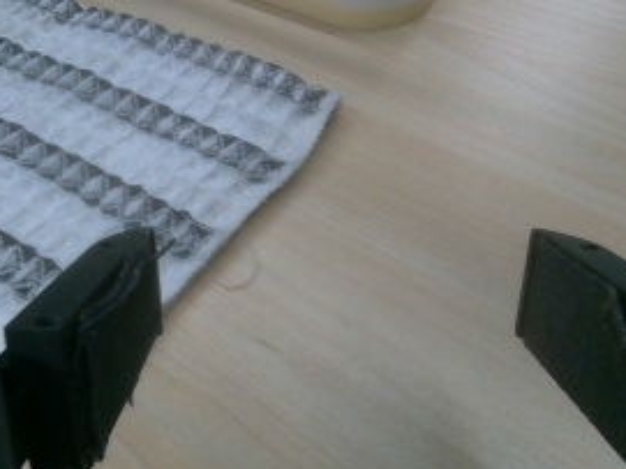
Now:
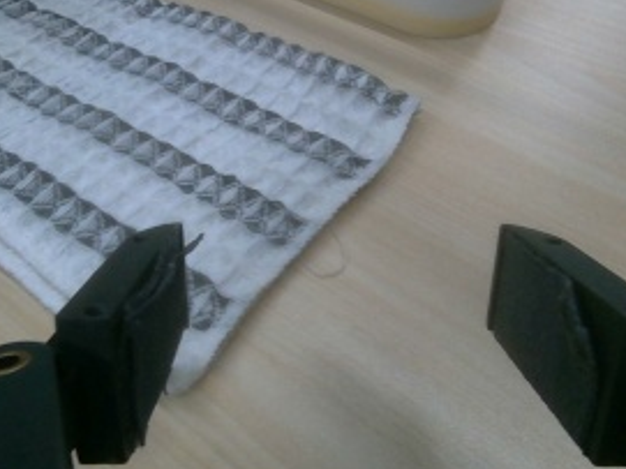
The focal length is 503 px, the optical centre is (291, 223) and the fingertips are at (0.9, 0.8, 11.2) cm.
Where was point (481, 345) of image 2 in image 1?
[396, 356]
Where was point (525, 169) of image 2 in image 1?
[454, 165]
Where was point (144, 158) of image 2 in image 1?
[50, 171]
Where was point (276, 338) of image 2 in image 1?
[178, 356]
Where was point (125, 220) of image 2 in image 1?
[25, 238]
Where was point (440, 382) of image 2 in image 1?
[348, 398]
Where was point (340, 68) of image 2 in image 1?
[257, 66]
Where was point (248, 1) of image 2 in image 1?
[173, 1]
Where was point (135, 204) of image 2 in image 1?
[36, 221]
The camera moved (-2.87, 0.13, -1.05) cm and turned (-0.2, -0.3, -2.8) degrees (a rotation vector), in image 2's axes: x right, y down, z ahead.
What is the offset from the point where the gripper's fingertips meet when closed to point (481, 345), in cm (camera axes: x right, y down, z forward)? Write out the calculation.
Same point in image 1: (396, 356)
Lens distortion: small
Without the rotation = (396, 356) rotated by (0.2, 0.3, 2.8) degrees = (392, 359)
Disparity in x = 392 − 481 = -89 px
Pixels from centre = 392 − 291 = 101 px
Depth = (focal length × move right − pixels from centre × move ahead) / disparity = (503 × (-2.87) − 101 × (-1.05)) / (-89) = (-1443.61 − (-106.05)) / (-89) = -1337.56 / (-89) = 15.0 cm
Right of the camera = (x − centre x) × depth / focal length = (481 − 291) × 15.0 / 503 = 5.7 cm
Down from the camera = (y − centre y) × depth / focal length = (345 − 223) × 15.0 / 503 = 3.6 cm
From the fingertips = (right, down, depth) − fingertips = (5.7, 3.6, 15.0) − (0.9, 0.8, 11.2) = (4.8, 2.8, 3.8) cm
Between the fingers? no
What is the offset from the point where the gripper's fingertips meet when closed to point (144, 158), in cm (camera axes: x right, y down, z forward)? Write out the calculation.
Same point in image 1: (50, 171)
Lens distortion: small
Without the rotation = (50, 171) rotated by (0.2, 0.3, 2.8) degrees = (56, 158)
Disparity in x = 56 − 144 = -88 px
Pixels from centre = 56 − 291 = -235 px
Depth = (focal length × move right − pixels from centre × move ahead) / disparity = (503 × (-2.87) − (-235) × (-1.05)) / (-88) = (-1443.61 − 246.75) / (-88) = -1690.36 / (-88) = 19.2 cm
Right of the camera = (x − centre x) × depth / focal length = (144 − 291) × 19.2 / 503 = -5.6 cm
Down from the camera = (y − centre y) × depth / focal length = (158 − 223) × 19.2 / 503 = -2.5 cm
From the fingertips = (right, down, depth) − fingertips = (-5.6, -2.5, 19.2) − (0.9, 0.8, 11.2) = (-6.5, -3.3, 8.0) cm
Between the fingers? no
